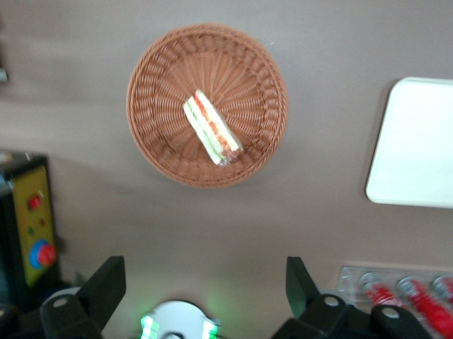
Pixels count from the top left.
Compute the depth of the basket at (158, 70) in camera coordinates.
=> 50.3 cm
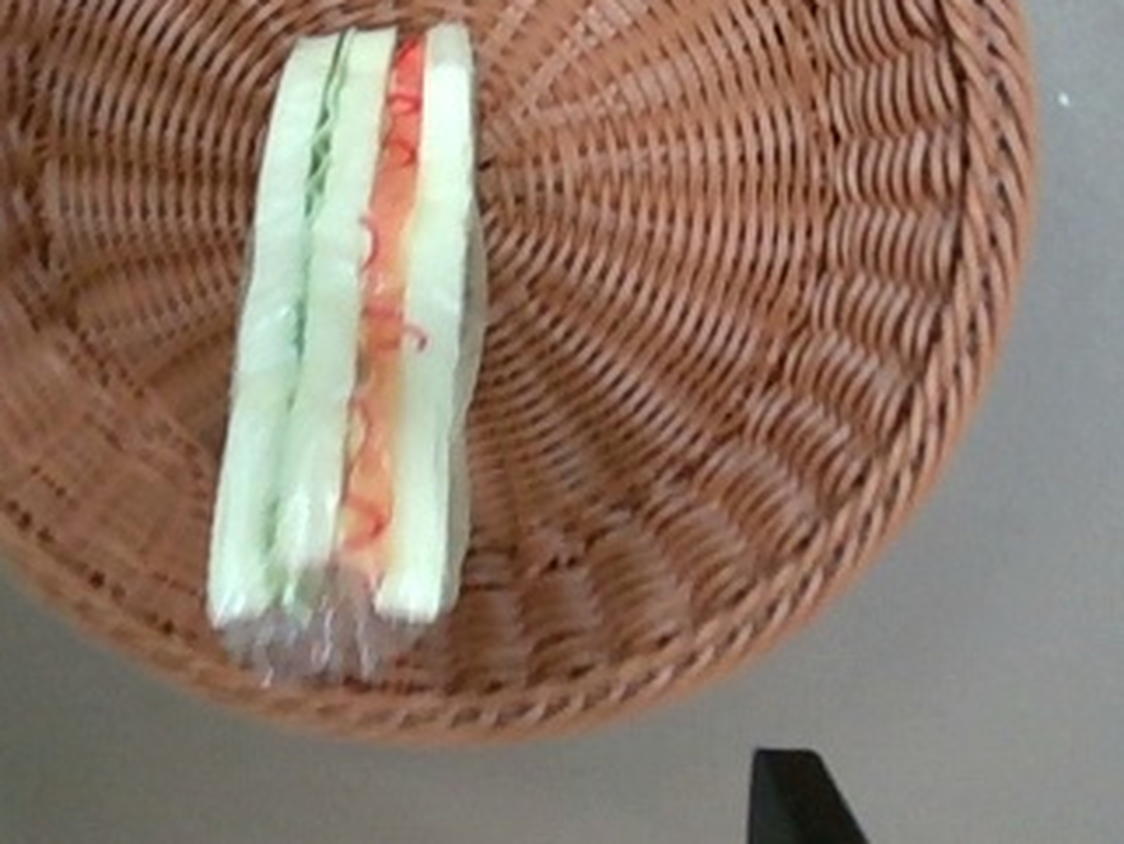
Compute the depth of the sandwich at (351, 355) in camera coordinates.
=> 29.7 cm
